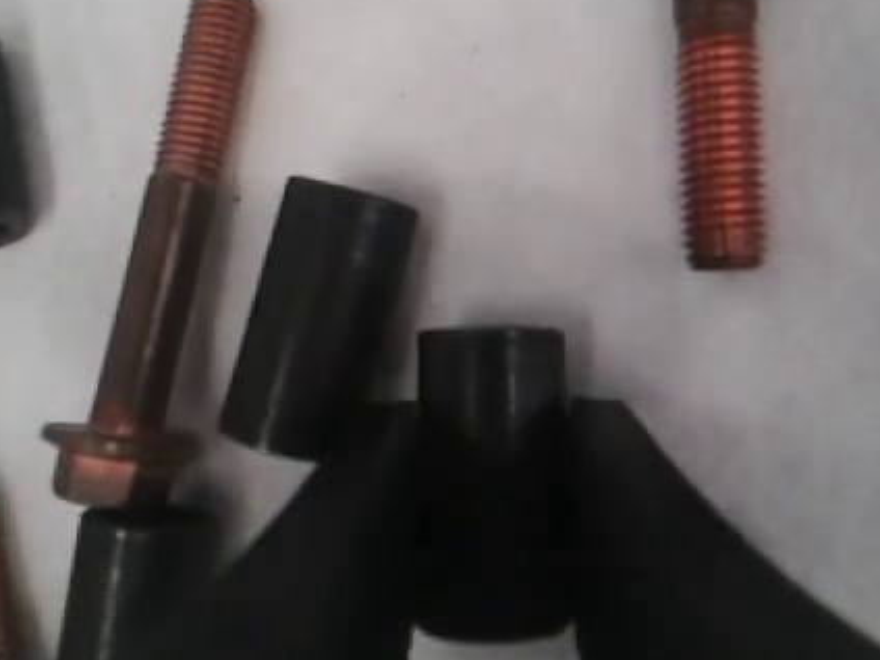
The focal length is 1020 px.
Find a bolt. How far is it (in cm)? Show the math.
Location: (119, 459)
Endpoints: (98, 505), (240, 95)
Size in pixels = √((240 - 98)² + (505 - 95)²) = 434 px
Physical size ≈ 5.9 cm
Depth = focal length · physical size / size in pixels = 1020 · 5.9 / 434 = 13.9 cm
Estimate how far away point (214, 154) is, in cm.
14.4
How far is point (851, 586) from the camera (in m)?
0.113
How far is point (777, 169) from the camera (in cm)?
12.1
